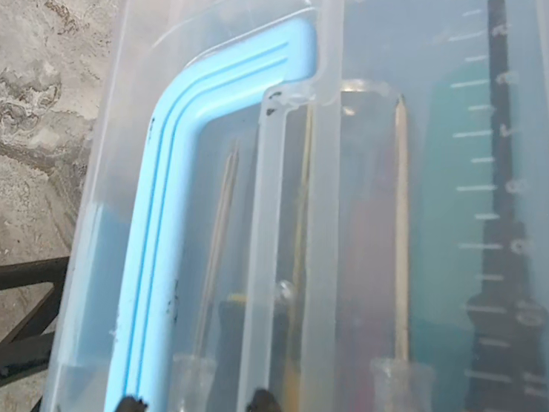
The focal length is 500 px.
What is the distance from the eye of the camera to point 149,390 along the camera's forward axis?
0.437 feet

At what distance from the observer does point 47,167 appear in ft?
1.166

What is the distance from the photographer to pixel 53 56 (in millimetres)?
388

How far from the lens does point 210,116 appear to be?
0.146 metres

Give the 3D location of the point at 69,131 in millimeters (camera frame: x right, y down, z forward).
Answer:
(-157, -53, 355)

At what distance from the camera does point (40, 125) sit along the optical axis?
0.373 meters

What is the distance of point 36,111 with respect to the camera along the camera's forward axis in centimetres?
37.9

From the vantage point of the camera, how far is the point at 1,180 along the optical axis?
0.379 metres

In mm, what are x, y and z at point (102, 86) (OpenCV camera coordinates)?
(-131, -84, 352)

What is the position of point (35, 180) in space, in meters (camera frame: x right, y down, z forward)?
(-0.184, -0.018, 0.359)

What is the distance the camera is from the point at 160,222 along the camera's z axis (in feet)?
0.468

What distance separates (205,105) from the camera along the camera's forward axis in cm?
14.5
